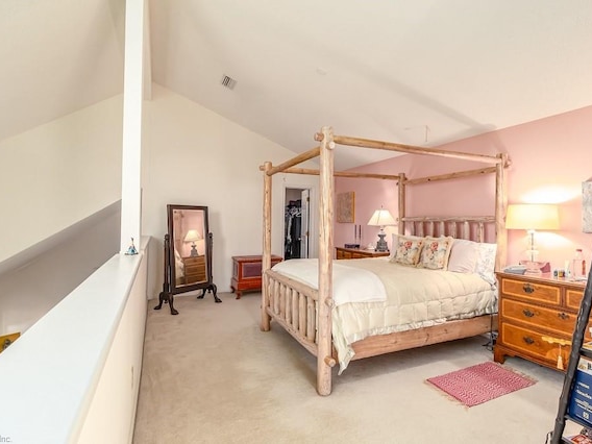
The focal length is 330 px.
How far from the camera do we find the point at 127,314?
1.60m

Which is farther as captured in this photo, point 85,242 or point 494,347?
point 85,242

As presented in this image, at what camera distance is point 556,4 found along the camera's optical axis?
2.03m

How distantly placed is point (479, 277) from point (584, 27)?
2184 millimetres

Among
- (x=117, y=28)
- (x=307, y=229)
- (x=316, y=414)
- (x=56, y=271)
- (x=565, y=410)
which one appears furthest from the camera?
(x=307, y=229)

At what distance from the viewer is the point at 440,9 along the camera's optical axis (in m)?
2.32

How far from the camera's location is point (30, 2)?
2.26 meters

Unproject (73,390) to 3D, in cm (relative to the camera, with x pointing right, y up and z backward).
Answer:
(-41, -31, -61)

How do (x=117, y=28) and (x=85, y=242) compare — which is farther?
(x=85, y=242)

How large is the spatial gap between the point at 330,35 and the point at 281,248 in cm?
408

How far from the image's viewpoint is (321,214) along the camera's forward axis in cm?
262

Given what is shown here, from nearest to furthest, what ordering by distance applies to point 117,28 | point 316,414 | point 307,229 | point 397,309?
1. point 316,414
2. point 397,309
3. point 117,28
4. point 307,229

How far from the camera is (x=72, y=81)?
12.3 ft

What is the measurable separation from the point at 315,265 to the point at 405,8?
233cm

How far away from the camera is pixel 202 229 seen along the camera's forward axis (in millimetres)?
5316

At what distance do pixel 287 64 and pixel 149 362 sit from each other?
10.8ft

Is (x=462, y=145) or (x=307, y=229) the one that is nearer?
(x=462, y=145)

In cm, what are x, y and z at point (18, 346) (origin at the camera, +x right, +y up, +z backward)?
(-62, -28, -76)

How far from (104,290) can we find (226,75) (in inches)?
146

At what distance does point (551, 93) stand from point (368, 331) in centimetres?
257

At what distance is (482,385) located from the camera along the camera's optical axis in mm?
2543

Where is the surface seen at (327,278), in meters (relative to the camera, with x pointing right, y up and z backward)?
(0.25, -0.44, -2.53)

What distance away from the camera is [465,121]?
141 inches
